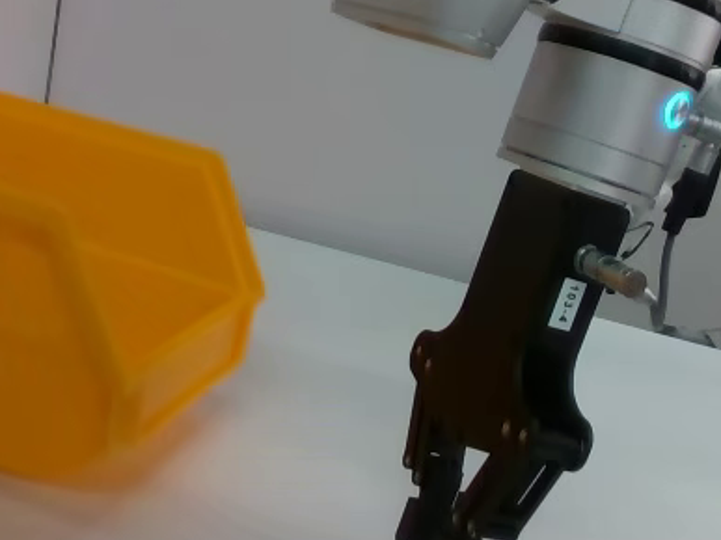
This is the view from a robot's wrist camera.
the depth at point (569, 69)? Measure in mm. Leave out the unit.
355
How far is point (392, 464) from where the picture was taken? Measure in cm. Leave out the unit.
53.2
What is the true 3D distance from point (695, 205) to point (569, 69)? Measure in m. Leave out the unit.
1.760
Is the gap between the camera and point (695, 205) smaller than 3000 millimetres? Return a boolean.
true
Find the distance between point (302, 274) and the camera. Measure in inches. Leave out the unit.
30.4
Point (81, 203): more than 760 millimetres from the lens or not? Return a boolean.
false
